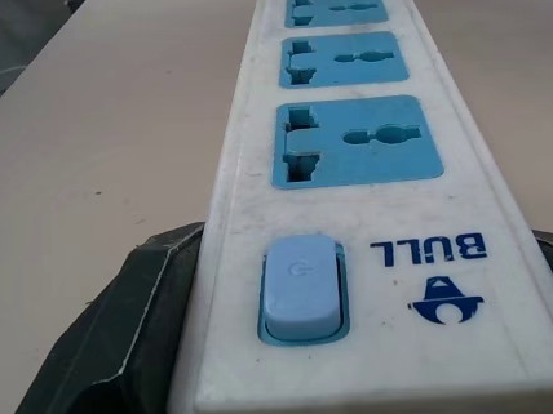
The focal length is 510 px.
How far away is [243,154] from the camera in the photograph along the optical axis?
105mm

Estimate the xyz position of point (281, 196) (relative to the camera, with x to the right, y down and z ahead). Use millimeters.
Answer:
(1, -2, 91)

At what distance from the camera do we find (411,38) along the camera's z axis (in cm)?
14.3

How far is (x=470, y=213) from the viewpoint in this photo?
0.265ft

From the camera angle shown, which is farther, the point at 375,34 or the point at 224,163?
the point at 375,34

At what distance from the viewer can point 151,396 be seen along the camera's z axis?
63 millimetres

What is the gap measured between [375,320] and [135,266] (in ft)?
0.116

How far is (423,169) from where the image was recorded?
0.092 meters

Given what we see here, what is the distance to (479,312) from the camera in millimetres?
67

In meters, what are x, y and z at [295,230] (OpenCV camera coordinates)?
(0.003, 0.004, 0.083)

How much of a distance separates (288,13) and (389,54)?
0.153 feet

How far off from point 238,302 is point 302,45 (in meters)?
0.099

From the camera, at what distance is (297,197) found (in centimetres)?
9.0

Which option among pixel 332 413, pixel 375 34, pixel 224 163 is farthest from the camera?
pixel 375 34

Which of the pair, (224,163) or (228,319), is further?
(224,163)

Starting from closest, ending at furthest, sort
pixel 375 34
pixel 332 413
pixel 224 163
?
pixel 332 413 → pixel 224 163 → pixel 375 34

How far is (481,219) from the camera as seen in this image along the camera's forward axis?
0.079 m

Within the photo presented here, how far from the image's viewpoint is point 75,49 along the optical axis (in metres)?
0.267

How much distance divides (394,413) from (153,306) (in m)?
0.034

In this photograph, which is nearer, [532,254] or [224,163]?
[532,254]

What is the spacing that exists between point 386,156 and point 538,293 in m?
0.040

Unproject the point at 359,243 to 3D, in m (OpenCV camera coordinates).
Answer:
(0.013, 0.006, 0.079)
